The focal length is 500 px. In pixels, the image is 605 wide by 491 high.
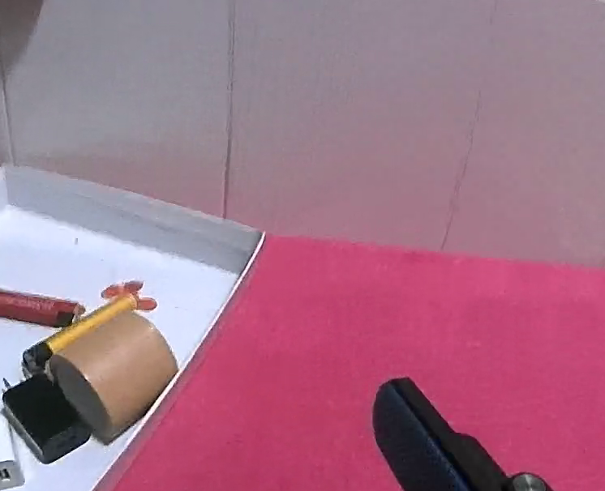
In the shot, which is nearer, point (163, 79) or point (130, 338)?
point (130, 338)

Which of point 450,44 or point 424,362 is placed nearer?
point 424,362

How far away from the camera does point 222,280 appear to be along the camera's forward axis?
36.1 cm

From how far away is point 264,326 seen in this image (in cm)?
33.0

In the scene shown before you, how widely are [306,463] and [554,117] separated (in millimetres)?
332

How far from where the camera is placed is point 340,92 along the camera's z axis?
370mm

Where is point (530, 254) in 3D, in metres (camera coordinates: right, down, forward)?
(0.220, 0.009, 0.440)

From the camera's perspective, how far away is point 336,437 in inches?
10.30

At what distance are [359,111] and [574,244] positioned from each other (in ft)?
0.83

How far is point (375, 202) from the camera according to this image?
416mm

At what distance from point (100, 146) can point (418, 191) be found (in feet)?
0.88

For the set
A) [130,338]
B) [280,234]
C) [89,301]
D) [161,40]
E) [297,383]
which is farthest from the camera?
[280,234]

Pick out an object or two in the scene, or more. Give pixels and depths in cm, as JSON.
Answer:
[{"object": "black charger", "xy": [45, 421], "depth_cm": 21.2}, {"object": "cardboard roll", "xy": [121, 377], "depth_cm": 21.9}]

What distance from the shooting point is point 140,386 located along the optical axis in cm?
22.5

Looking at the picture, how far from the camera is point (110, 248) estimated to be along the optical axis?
373 millimetres

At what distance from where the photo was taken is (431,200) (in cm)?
41.5

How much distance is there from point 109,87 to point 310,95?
0.520 ft

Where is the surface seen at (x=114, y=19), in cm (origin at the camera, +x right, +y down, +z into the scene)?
(-13.5, -17.5, 33.4)
